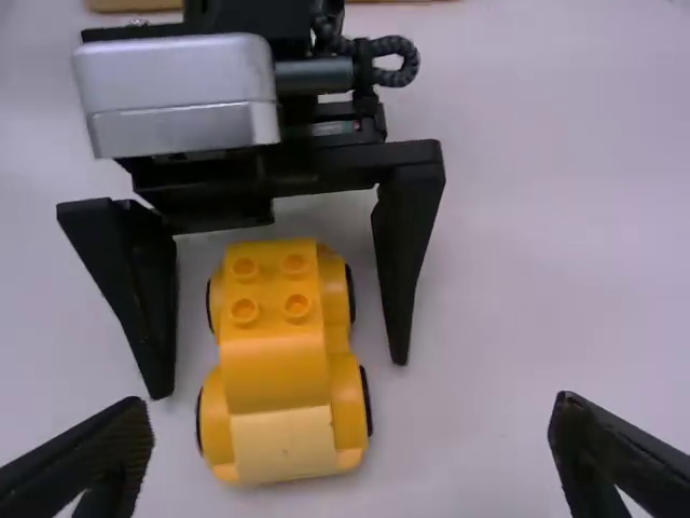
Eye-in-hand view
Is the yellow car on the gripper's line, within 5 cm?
Yes.
